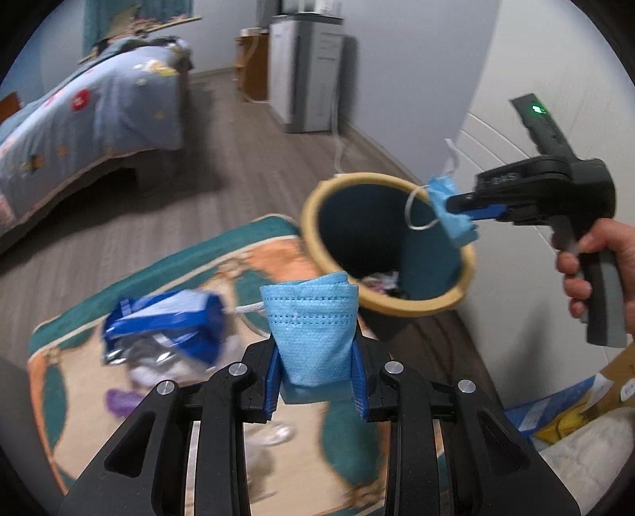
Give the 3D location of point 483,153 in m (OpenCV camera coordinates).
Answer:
(0.325, -0.214, 0.366)

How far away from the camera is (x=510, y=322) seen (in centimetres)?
38.3

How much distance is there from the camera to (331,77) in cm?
86.4

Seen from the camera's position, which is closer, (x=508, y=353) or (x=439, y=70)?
(x=508, y=353)

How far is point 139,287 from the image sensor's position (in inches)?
9.76

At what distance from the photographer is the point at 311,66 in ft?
2.60

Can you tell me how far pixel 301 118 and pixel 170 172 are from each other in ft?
2.07

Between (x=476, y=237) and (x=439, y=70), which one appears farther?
(x=439, y=70)

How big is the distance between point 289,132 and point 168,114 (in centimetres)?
62.0

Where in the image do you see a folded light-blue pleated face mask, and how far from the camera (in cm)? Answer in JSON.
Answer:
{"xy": [312, 329], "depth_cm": 9.6}

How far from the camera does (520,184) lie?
0.408ft

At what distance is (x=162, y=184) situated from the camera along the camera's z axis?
740mm

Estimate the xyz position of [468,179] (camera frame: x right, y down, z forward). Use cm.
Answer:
(31.6, -17.4, 42.2)

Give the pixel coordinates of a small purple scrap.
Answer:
(118, 401)

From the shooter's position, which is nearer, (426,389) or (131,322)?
(426,389)

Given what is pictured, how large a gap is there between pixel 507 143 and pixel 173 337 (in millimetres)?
564

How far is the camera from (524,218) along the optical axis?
192 mm

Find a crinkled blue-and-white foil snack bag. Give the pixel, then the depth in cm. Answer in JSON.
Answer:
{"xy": [166, 317], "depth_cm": 18.9}

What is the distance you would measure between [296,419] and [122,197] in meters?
0.98

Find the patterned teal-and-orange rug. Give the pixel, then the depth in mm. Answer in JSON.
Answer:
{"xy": [254, 254], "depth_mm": 293}

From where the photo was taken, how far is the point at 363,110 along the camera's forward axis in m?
0.90
